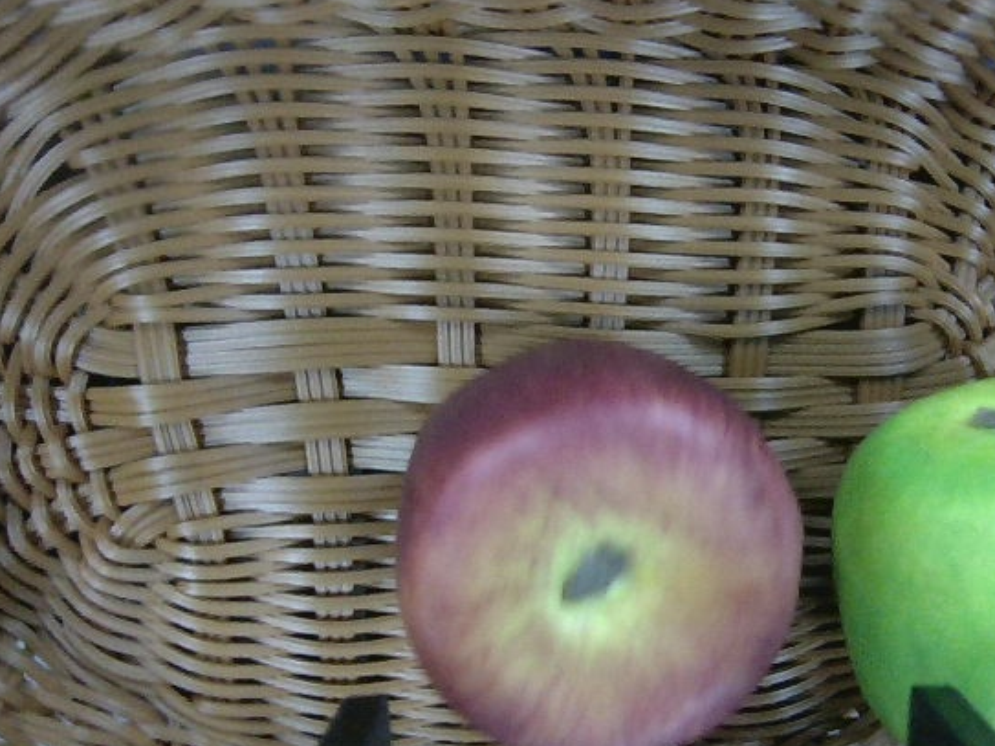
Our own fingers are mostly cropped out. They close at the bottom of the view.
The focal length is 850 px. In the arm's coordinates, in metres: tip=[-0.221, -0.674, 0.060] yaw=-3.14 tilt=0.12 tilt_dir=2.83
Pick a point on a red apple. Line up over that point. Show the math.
Red apple: pixel (600, 523)
Going straight down, the gripper lands at: (645, 715)
Gap right in the image ≈ -0.012 m
Gap up in the image ≈ 0.044 m
Image right, in the arm's axes = (cos(yaw), sin(yaw)) = (cos(-3.14), sin(-3.14)) = (-1.000, -0.002)
Image up, in the arm's axes = (-sin(yaw), cos(yaw)) = (0.002, -1.000)
Move = gap right · image right + gap up · image up = -0.012 · (-1.000, -0.002) + 0.044 · (0.002, -1.000) = (0.012, -0.044) m
Goal = tip + move = (-0.221, -0.674) + (0.012, -0.044) = (-0.209, -0.718) m
Distance to move = √(0.012² + (-0.044)²) = 0.046 m
Lined up before the move (within 0.02 m)? 0.046 ≥ 0.02, so no
